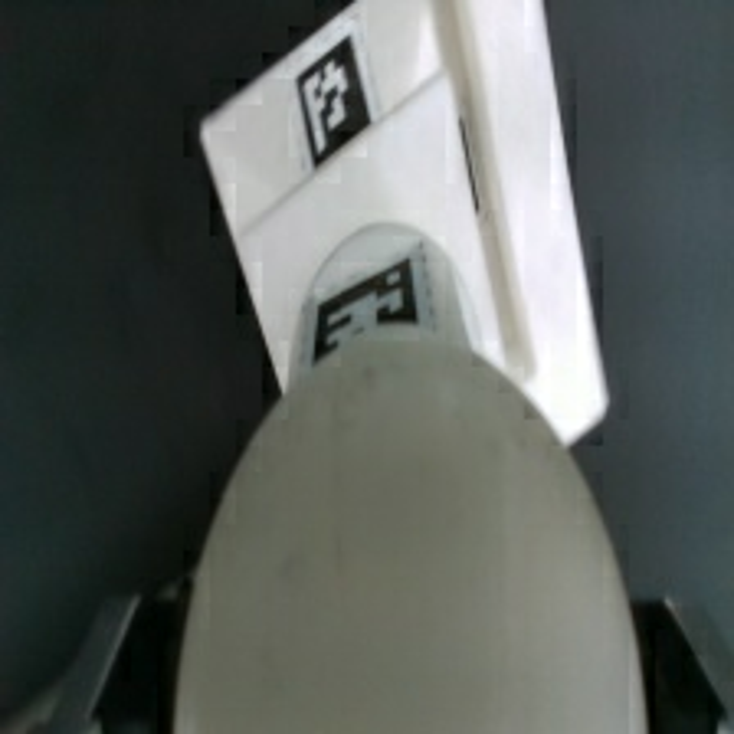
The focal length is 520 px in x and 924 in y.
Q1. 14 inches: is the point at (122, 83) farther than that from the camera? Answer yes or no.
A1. no

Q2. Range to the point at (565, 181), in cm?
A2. The depth is 16.6 centimetres.

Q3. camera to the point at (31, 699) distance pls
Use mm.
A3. 223 millimetres, roughly.

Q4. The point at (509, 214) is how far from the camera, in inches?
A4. It's 6.6 inches away.

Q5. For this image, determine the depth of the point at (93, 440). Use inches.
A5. Approximately 8.0 inches.

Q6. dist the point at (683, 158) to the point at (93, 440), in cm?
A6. About 23.5 centimetres, straight-line.

